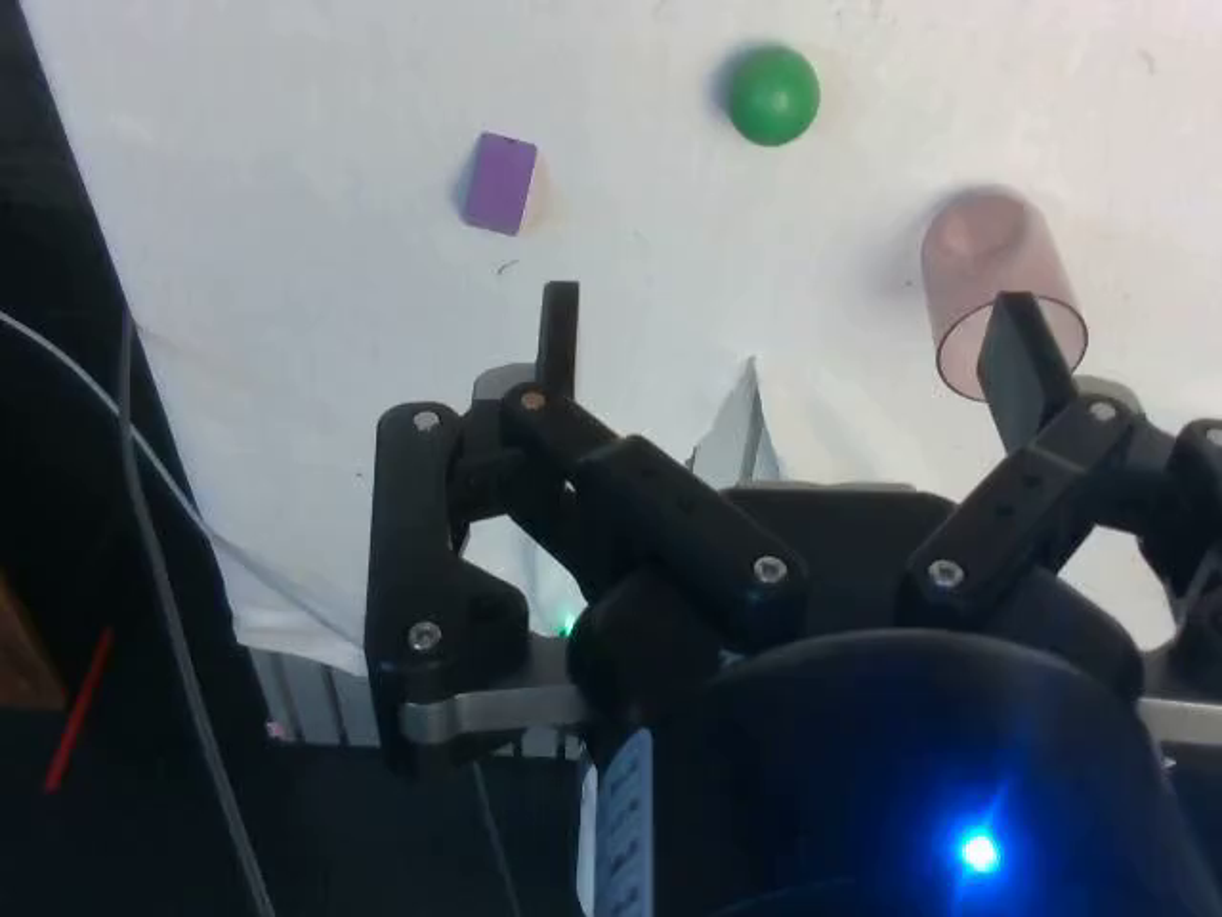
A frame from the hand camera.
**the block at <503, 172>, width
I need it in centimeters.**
2.9 cm

